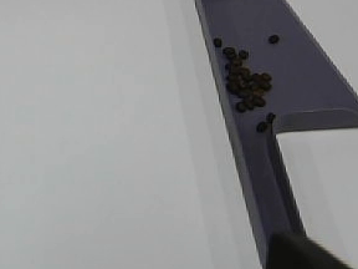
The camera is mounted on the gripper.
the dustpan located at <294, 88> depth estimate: 0.528 metres
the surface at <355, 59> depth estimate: 0.560 metres
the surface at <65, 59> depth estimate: 0.541 metres
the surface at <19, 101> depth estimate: 0.504 metres
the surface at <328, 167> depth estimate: 0.476 metres
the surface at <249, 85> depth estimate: 0.524 metres
